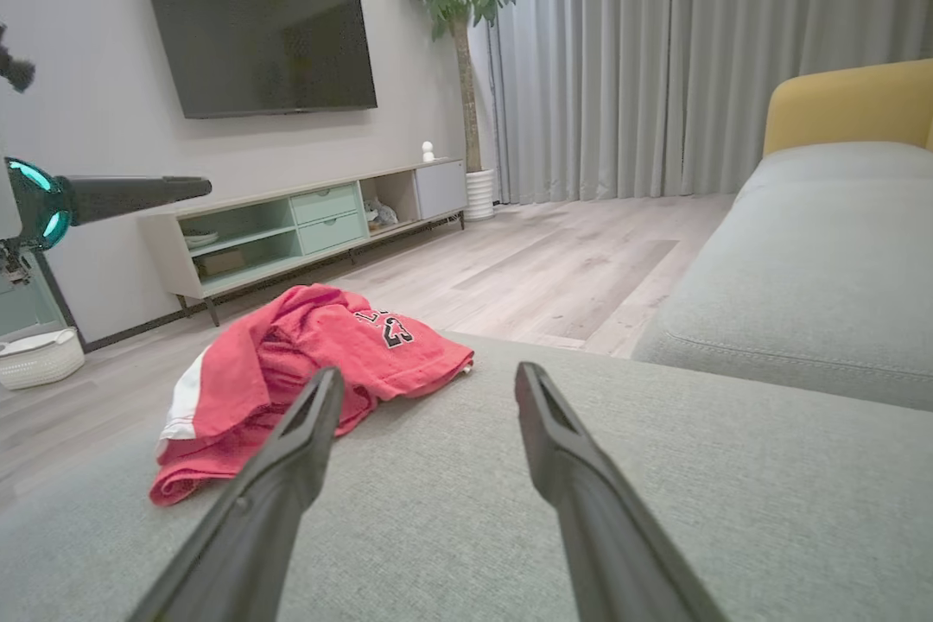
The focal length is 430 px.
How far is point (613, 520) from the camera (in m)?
0.07
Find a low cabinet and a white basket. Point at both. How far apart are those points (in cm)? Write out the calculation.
Low cabinet: at (301, 230), depth ≈ 214.2 cm
White basket: at (34, 359), depth ≈ 154.4 cm
Difference in the image plane ≈ 104.8 cm
Depth difference = 214.2 - 154.4 = 59.8 cm
Total distance = √(difference in the image plane² + depth difference²) = √(104.8² + 59.8²) = 120.7 cm
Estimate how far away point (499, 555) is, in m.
0.21
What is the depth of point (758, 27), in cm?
249.4
